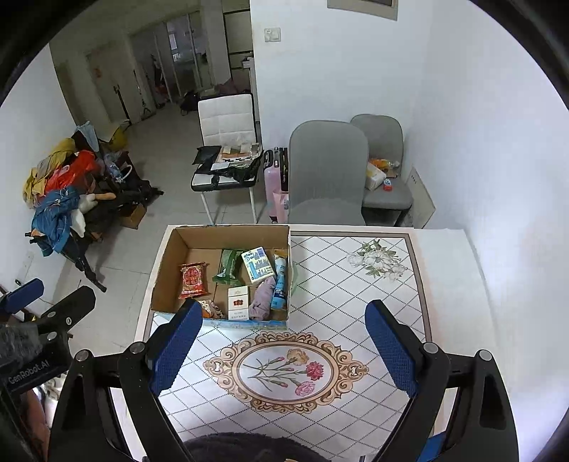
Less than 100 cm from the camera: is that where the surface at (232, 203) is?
No.
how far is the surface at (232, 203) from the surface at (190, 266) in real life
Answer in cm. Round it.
The Euclidean distance from the surface at (190, 266) to the surface at (232, 203) measures 127 cm.
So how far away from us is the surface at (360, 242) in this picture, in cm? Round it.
Measured from the camera, the surface at (360, 242) is 67 cm away.
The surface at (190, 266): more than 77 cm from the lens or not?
No.
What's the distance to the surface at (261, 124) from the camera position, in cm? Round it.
The distance from the camera to the surface at (261, 124) is 129 cm.
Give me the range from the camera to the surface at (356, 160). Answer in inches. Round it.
The distance between the lens and the surface at (356, 160) is 38 in.
